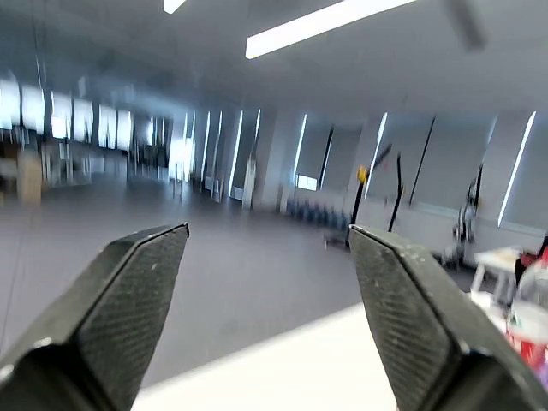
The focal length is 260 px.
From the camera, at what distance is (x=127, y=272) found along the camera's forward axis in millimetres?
62

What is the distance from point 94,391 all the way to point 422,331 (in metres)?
0.067

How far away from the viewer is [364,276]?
81 mm

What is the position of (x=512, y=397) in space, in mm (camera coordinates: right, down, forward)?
(39, 29, 42)

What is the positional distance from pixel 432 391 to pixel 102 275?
2.94 inches

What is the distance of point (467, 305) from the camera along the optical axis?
0.181 ft

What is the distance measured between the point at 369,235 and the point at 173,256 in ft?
0.211

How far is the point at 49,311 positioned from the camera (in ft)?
0.162

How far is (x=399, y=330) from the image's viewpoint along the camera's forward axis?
0.206 ft

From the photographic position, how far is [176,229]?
9.2 cm

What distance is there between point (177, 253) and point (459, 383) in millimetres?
83

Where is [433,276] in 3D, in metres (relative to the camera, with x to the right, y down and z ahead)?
(0.037, 0.013, 0.060)

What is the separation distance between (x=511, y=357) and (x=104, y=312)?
0.254 feet

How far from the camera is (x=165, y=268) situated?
81 millimetres

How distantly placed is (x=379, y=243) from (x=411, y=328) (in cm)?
2.3

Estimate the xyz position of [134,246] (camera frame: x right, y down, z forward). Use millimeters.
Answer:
(-36, 7, 68)

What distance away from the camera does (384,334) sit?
0.224 ft

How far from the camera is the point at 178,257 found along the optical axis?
0.301 ft
